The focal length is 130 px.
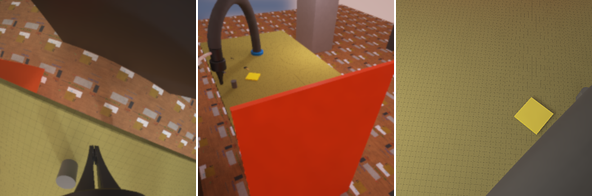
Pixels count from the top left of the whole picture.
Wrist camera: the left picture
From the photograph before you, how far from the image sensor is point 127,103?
1.120m

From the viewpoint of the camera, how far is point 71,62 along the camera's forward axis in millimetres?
1048

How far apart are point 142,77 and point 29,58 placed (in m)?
1.064

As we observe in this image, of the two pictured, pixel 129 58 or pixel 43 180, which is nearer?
pixel 43 180

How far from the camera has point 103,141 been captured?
0.592ft

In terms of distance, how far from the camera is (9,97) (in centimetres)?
16.3

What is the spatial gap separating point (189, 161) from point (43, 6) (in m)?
0.731

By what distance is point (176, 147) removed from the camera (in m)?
1.224

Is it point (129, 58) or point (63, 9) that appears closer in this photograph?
point (63, 9)

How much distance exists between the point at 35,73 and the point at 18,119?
0.825 metres

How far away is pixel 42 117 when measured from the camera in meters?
0.171

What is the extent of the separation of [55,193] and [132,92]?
1030mm

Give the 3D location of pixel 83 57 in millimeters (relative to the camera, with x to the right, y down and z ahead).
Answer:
(-124, -357, 1048)

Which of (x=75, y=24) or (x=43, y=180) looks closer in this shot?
(x=43, y=180)

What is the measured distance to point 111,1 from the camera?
289mm

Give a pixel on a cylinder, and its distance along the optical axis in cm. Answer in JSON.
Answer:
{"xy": [67, 174], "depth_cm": 14.4}

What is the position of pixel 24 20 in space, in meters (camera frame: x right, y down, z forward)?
(-0.715, -0.825, 0.957)

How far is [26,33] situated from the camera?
980 millimetres
